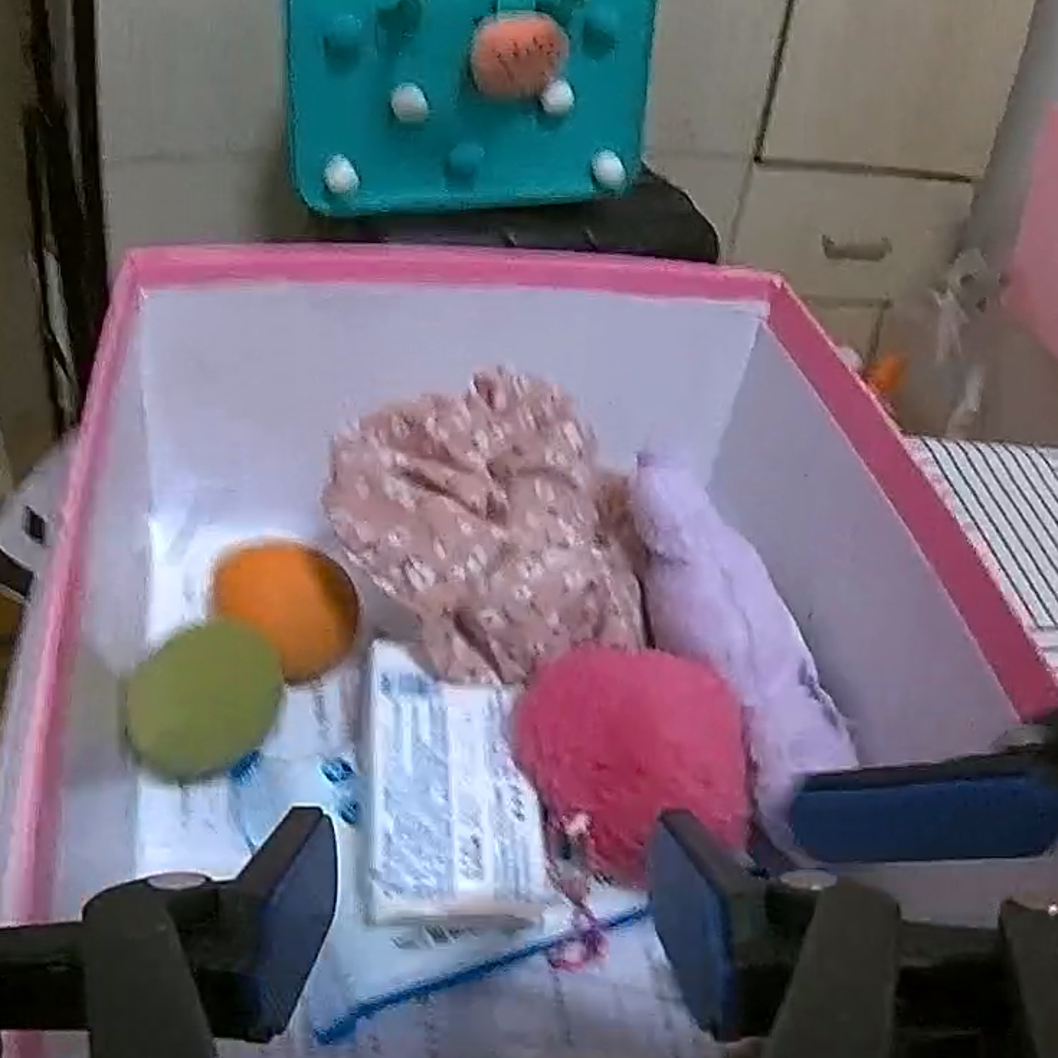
Operator: If the lilac plush were pushed directly toward the centre of the photo, which way would it move in the image, right or left?
Robot: left
Operator: Swinging the camera right or left would put the blurred green ball at (x=200, y=694) farther from the centre of view. Which is it?
Robot: right
Operator: In the picture, is moving to the blurred green ball at (x=200, y=694) from the centre a move towards or away from the left edge?
Robot: towards
Operator: Wedging a spacer between the fluffy pink pom and the orange ball at (x=287, y=590), should it be placed just left or right of the orange ball at (x=287, y=590) in the image?
Robot: right
Operator: After rotating the frame by 180°, which direction from the fluffy pink pom, left or right, would you look to find the teal handbag?
Robot: right
Operator: To make 'the teal handbag is ___ the camera than the lilac plush' false, which would you put in the blank, closer to or farther from?
Robot: closer to
